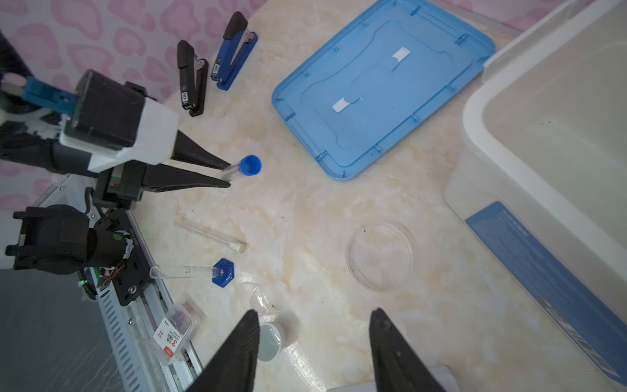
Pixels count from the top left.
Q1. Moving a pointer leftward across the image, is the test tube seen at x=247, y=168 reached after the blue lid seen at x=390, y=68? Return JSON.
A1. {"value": "yes"}

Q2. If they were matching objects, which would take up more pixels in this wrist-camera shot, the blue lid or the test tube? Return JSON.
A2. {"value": "the test tube"}

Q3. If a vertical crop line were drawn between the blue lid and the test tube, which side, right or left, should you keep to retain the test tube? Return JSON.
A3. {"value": "left"}

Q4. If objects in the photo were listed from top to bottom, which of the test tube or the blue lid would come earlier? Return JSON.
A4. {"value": "the blue lid"}

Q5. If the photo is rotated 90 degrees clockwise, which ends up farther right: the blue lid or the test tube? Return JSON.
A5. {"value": "the blue lid"}

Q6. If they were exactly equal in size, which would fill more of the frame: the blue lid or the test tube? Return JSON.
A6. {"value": "the test tube"}

